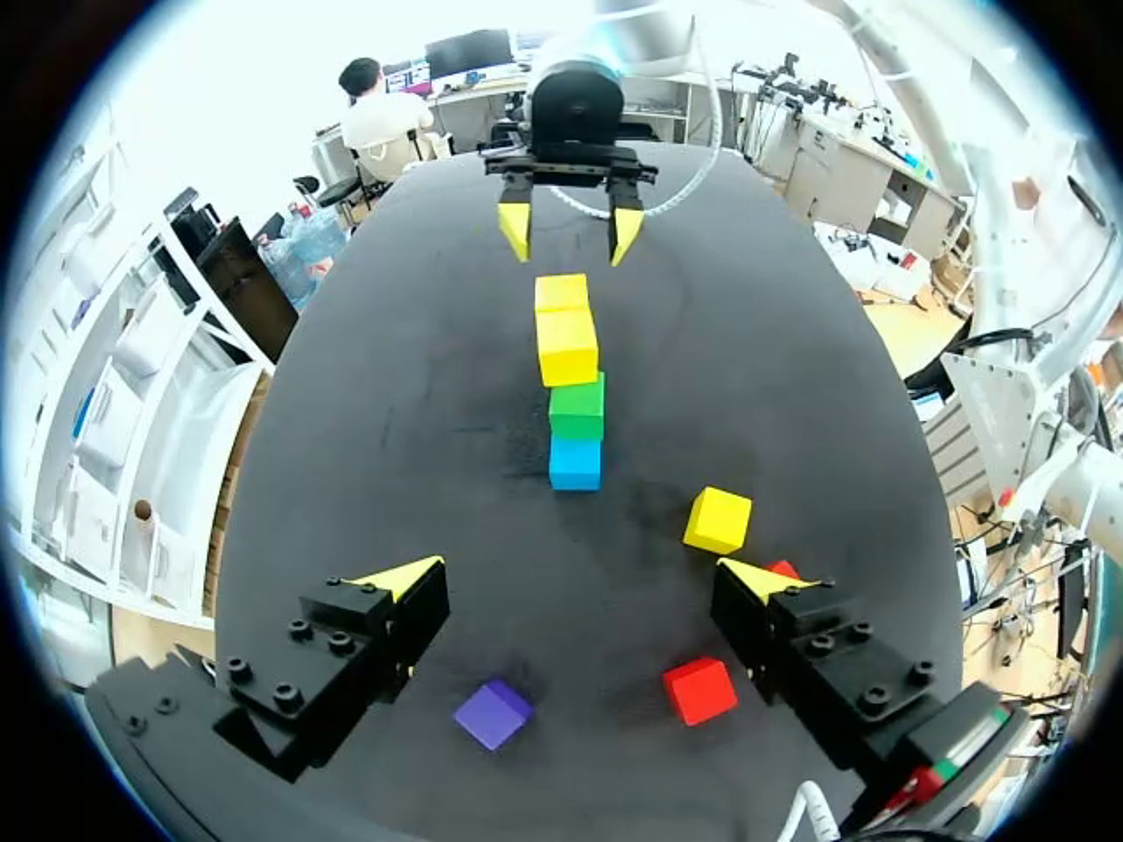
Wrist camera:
**If a laser pointer's dot moved from the yellow cube at (720, 516) to the purple cube at (497, 711) on a screen displaying this picture, would it travel left or right?**
Left

**From the camera's view, is the claim 'the yellow cube at (720, 516) is not left of the purple cube at (497, 711)' mistaken?**
No

**In a Cartesian frame with y pointing up over the image, would subtracting the y of the green cube at (574, 404) from the y of the red cube at (699, 688) give a negative or positive number?**
Negative

